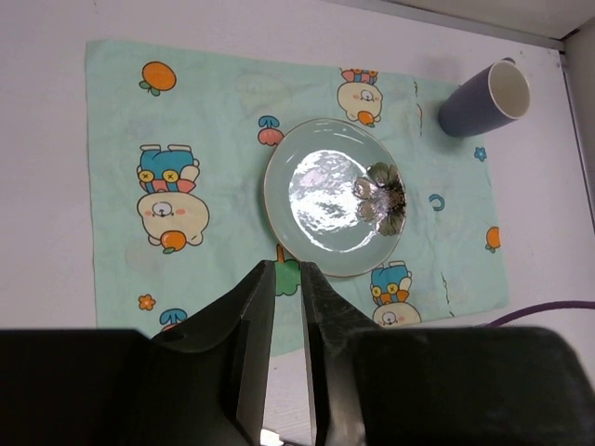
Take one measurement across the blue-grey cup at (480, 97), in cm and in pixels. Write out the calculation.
Physical size ≈ 7.6 cm
Edges: (468, 80), (499, 126)
Size in the image = √((499 - 468)² + (126 - 80)²) = 55 px
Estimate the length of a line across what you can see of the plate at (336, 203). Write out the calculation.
Physical size ≈ 19.5 cm
Edges: (269, 163), (401, 231)
Size in the image = √((401 - 269)² + (231 - 163)²) = 148 px
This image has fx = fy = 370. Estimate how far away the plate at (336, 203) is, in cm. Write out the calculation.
Distance = focal length · physical size / size in the image = 370 · 19.5 / 148 = 48.8 cm
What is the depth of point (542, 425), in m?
0.029
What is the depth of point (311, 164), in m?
0.458
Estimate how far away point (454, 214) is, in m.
0.541
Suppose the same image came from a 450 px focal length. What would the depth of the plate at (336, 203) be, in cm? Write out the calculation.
Distance = focal length · physical size / size in the image = 450 · 19.5 / 148 = 59.3 cm
